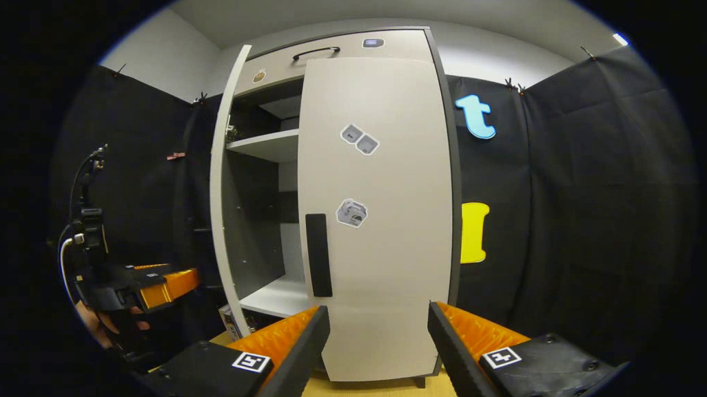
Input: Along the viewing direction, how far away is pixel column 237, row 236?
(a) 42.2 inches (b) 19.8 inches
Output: (b) 19.8 inches
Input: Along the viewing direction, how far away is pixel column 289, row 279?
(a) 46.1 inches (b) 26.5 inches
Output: (b) 26.5 inches
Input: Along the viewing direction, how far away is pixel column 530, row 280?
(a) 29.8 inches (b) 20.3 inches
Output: (a) 29.8 inches
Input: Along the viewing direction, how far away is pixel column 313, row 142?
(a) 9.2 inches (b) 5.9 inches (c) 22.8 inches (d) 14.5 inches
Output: (d) 14.5 inches
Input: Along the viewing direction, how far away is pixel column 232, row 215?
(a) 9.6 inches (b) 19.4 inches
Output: (b) 19.4 inches
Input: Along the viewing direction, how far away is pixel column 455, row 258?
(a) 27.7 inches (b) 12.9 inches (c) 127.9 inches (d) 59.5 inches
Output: (b) 12.9 inches
